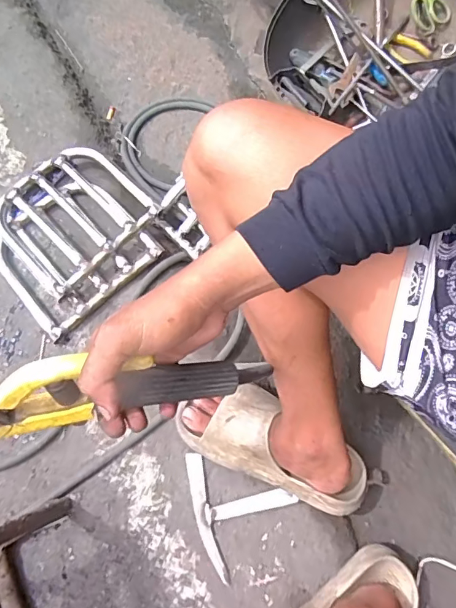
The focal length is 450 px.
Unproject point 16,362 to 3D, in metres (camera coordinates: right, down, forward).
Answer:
(-0.355, 0.092, 0.785)

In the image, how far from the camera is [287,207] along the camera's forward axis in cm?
32.9

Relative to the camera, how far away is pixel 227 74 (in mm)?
1013

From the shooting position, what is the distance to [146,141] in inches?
38.00

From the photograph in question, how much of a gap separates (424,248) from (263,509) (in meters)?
0.501

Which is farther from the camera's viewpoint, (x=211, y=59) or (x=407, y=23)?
(x=211, y=59)

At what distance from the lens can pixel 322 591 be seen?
0.682m

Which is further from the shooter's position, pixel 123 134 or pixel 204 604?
pixel 123 134

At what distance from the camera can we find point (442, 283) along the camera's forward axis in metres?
0.392

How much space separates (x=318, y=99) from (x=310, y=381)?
509 millimetres

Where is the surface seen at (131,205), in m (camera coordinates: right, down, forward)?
(-0.187, -0.196, 0.861)

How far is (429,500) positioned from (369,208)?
2.042 feet

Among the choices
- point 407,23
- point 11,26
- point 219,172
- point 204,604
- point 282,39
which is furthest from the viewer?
point 11,26

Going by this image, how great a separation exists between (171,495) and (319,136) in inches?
22.72

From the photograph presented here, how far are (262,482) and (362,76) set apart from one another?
74.2cm

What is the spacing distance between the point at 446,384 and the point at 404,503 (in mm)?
442

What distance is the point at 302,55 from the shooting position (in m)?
0.823

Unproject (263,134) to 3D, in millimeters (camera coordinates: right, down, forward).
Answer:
(32, -152, 386)

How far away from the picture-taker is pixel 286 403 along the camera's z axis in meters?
0.598

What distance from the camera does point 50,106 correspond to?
92.4 cm

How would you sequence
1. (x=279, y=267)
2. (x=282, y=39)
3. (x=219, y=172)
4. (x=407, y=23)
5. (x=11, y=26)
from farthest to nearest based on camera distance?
(x=11, y=26) → (x=282, y=39) → (x=407, y=23) → (x=219, y=172) → (x=279, y=267)

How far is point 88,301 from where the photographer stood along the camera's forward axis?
0.789m

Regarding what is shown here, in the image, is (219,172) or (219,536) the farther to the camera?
(219,536)
